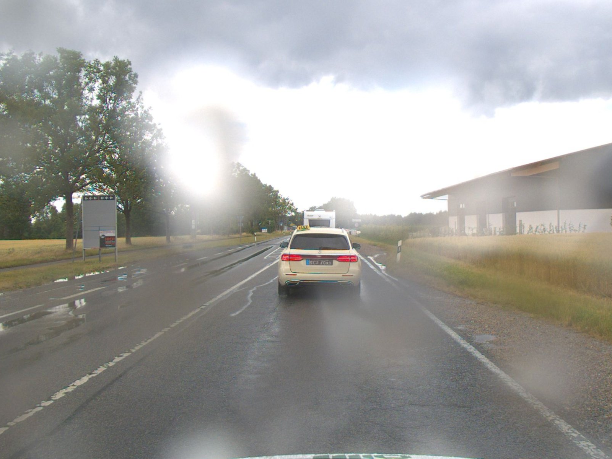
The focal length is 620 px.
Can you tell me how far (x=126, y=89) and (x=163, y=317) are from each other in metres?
35.2

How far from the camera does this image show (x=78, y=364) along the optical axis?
23.2 feet

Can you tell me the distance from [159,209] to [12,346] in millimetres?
55268

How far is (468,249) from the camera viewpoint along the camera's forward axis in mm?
30201

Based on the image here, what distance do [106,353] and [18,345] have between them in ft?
5.51

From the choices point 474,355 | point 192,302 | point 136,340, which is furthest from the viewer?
point 192,302

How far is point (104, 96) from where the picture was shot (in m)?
41.5

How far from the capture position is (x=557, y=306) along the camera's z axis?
37.1 feet

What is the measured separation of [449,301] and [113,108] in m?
35.9

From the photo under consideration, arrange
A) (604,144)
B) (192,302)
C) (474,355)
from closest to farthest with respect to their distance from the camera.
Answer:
(474,355)
(192,302)
(604,144)

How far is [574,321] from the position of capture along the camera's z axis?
10170 millimetres

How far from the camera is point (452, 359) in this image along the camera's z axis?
23.6ft

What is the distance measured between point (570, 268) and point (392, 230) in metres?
51.6

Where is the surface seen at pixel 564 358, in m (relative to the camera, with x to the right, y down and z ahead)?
(3.14, 1.50, 7.40)

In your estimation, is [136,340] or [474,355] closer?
[474,355]

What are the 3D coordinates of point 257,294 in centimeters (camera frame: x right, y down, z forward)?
(-109, 141, 1411)

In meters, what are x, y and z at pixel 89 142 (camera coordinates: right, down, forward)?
(-13.76, -5.29, 39.88)

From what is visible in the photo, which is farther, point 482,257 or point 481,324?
point 482,257

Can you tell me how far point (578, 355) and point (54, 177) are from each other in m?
39.2

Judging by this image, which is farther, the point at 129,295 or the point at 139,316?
the point at 129,295

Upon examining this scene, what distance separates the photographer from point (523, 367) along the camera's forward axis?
7.04m

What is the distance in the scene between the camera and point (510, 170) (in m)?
61.5

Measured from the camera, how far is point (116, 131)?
44.8 metres
